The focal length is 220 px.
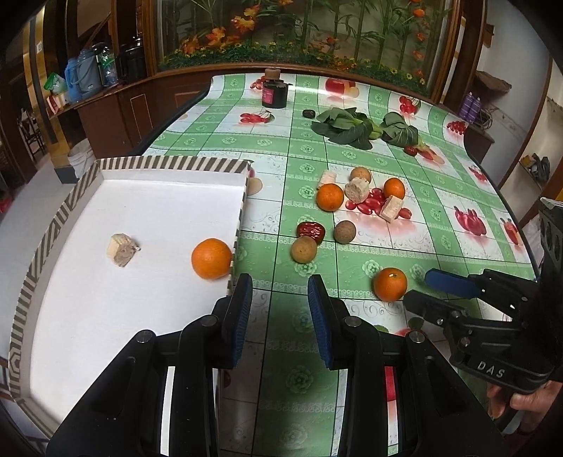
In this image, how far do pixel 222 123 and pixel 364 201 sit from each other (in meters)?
0.291

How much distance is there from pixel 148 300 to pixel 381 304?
20.5 cm

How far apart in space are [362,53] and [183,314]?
144.2cm

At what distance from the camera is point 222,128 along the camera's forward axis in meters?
0.351

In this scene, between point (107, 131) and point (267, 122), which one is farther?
point (107, 131)

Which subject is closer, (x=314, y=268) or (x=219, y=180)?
(x=314, y=268)

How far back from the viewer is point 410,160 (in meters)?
0.343

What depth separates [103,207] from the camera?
8.07 inches

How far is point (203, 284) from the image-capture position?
17.1 centimetres

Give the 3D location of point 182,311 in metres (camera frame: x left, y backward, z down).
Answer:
(0.078, -0.154, 0.066)

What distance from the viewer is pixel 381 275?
172mm

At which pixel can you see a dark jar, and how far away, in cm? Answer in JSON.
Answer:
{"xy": [274, 93], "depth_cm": 39.8}

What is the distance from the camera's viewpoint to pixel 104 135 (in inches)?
39.31

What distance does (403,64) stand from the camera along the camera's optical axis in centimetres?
88.7

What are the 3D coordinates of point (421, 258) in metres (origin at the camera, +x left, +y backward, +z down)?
(-0.162, -0.208, 0.033)

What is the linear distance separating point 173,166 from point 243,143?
12.7 cm

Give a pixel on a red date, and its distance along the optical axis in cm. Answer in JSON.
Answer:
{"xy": [310, 230], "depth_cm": 20.1}

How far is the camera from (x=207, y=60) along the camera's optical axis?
0.896 metres

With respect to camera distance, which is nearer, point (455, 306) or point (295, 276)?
point (455, 306)
